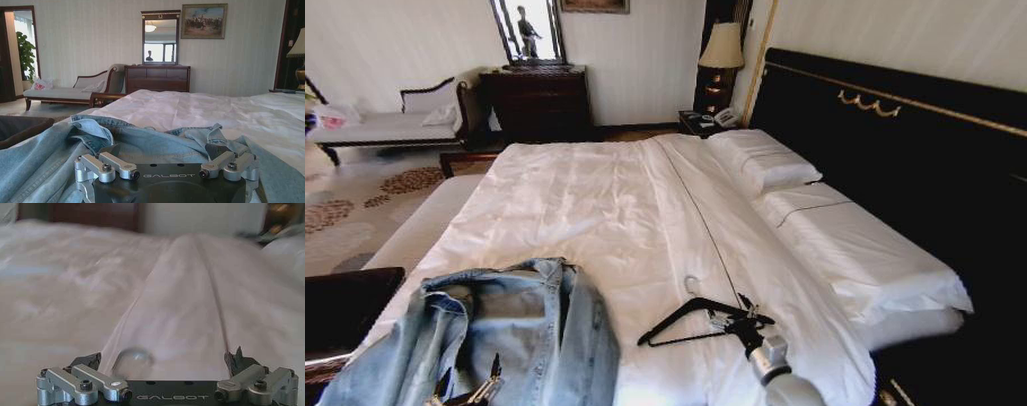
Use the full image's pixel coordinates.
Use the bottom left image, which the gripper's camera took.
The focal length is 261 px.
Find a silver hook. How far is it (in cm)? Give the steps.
Location: (134, 356)
Edge pixels: (116, 359), (150, 367)
Size in pixels = sqrt((150 - 116)^2 + (367 - 359)^2) = 35 px
True size: about 5.6 cm
Distance from the camera = focal length * true size / size in pixels = 261 * 5.6 / 35 = 41.8 cm
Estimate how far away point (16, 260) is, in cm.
89.2
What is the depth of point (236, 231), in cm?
345.2
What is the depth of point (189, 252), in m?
1.001
